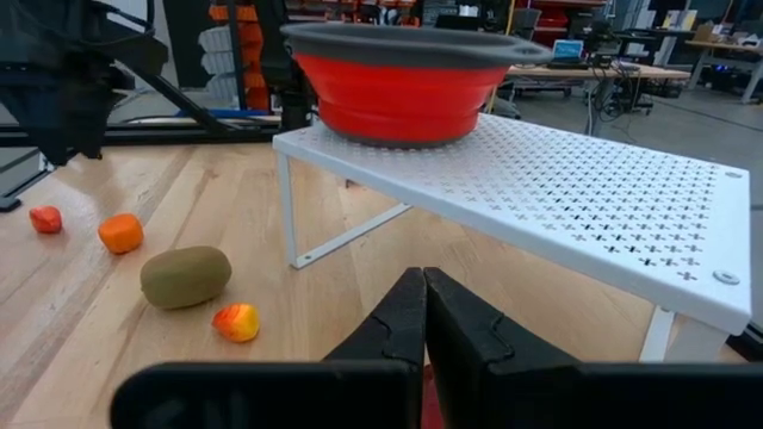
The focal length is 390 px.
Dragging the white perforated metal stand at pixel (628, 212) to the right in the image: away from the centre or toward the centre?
away from the centre
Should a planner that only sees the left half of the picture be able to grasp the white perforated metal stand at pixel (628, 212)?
no
